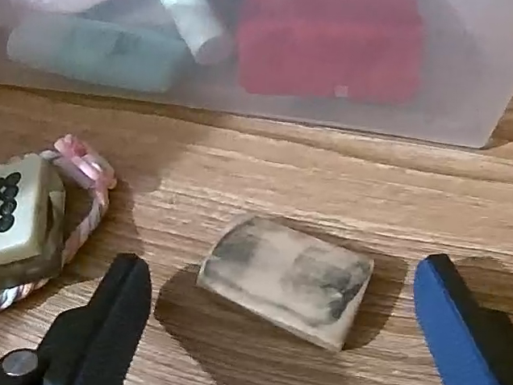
- To slide the mahjong tile near column 8, row 223 toward the smudged eraser block near column 289, row 279, which way should I push it, right or left, from the camera's view?
= right
- In a horizontally mirrored copy of this shot, the smudged eraser block near column 289, row 279 sits on which side of the mahjong tile near column 8, row 223, left or right?
= left
